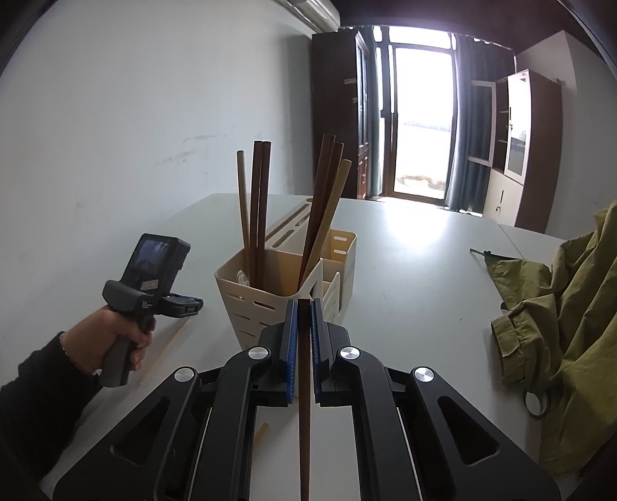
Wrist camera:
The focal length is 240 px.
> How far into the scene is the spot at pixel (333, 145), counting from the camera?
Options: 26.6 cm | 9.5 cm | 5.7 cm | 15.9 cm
15.9 cm
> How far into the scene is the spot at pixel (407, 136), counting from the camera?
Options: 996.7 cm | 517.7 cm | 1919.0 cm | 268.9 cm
268.9 cm
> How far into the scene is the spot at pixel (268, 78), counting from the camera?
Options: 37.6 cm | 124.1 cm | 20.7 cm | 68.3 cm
124.1 cm
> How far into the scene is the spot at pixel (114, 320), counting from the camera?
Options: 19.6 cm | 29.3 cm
19.6 cm
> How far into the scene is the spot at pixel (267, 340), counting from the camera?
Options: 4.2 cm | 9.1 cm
9.1 cm
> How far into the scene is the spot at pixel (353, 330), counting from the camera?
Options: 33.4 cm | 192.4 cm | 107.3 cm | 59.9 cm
33.4 cm
